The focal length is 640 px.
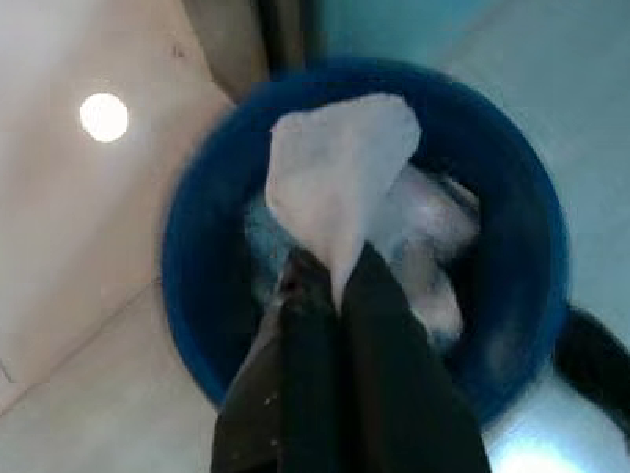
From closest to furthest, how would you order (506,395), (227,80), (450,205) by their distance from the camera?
(506,395), (450,205), (227,80)

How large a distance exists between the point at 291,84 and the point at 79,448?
0.466 metres

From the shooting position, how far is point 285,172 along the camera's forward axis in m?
0.104

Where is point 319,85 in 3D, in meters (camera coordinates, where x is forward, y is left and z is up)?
(0.469, -0.003, 0.111)

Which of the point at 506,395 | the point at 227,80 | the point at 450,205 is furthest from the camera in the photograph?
the point at 227,80

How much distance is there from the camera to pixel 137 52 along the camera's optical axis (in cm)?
77.3

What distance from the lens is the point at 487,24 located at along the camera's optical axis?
754mm

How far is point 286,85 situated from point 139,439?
425 mm

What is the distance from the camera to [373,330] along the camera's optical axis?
0.073 m

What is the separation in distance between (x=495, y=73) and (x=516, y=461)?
420mm

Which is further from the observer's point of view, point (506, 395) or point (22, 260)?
point (22, 260)

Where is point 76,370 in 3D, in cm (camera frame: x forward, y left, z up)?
(69.7, 26.3, -14.7)

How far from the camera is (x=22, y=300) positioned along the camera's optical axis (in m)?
0.712

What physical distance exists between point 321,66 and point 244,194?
14.7 cm

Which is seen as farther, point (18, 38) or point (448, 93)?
point (18, 38)

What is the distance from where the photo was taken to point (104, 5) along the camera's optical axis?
31.05 inches

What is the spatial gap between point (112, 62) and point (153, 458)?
46.7 cm

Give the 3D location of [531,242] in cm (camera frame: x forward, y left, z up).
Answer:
(46.0, -14.9, -0.4)

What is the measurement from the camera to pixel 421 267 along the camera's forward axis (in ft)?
1.847

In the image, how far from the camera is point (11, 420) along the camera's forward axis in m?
0.688

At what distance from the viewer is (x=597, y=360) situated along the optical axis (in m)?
0.654

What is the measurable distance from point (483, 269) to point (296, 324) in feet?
1.630

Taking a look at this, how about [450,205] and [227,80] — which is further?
[227,80]
